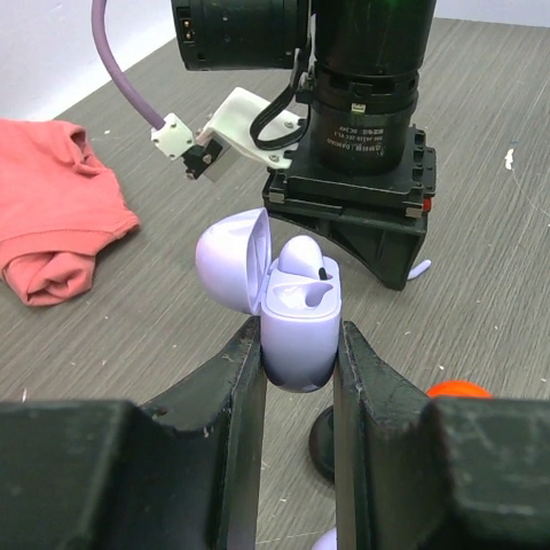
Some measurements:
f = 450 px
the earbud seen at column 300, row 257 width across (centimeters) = 1.2
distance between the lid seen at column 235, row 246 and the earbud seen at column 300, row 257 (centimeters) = 2.4
